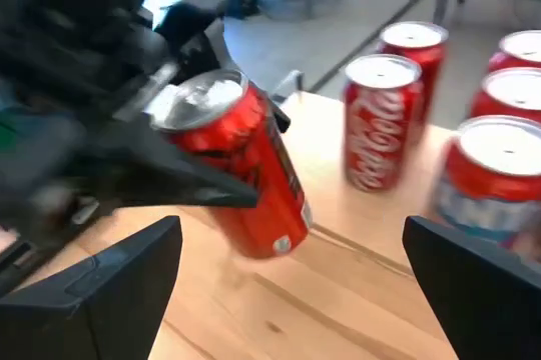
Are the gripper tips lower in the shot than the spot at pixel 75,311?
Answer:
No.
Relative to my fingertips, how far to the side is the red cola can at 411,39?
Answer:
4.7 inches to the right.
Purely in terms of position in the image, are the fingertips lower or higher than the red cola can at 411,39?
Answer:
The fingertips are lower in the image.
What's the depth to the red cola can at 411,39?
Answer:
12.1 inches from the camera.
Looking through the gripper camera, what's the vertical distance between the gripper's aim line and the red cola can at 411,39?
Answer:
Move 2.8 inches up.
